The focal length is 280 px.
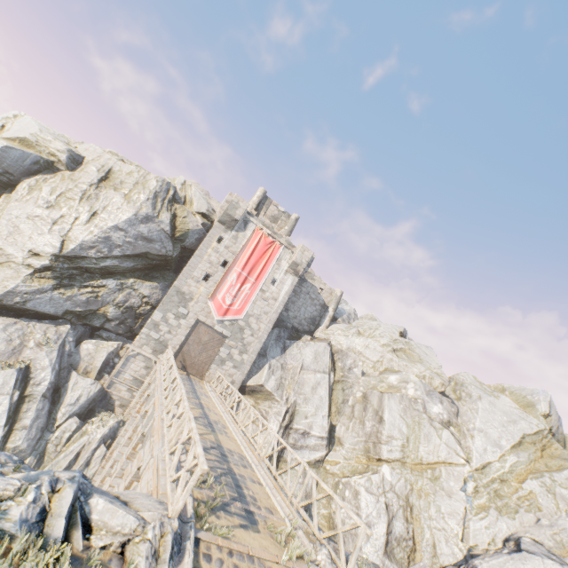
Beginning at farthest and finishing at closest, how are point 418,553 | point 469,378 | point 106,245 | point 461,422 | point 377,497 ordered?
point 469,378, point 461,422, point 106,245, point 377,497, point 418,553

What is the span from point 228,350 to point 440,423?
57.6 feet

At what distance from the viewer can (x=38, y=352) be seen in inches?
700

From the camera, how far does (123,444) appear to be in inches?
582

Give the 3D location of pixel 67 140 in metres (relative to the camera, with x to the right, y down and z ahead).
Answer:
(-19.49, -12.92, 25.61)

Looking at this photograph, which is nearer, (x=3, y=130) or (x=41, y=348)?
(x=41, y=348)

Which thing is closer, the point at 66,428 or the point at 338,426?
the point at 66,428

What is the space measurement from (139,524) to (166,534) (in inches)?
18.1

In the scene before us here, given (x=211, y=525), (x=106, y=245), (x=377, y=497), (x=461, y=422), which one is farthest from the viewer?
(x=461, y=422)

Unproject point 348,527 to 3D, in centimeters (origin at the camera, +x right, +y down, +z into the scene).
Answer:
(154, 583, 680)

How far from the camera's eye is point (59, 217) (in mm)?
20094

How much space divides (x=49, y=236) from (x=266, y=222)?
16060mm

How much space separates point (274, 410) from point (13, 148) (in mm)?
28088

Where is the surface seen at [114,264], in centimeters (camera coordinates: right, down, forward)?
(-1257, -148, 2111)

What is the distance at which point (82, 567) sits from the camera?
3729mm

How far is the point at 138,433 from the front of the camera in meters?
12.9

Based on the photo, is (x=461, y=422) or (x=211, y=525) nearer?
(x=211, y=525)

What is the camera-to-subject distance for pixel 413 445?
2091 centimetres

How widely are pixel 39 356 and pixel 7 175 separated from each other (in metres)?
14.2

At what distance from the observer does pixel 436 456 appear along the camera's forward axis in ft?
65.2

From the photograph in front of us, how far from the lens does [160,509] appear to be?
5180 mm

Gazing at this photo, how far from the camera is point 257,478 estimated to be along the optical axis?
31.1 feet

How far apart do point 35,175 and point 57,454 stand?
66.7 ft
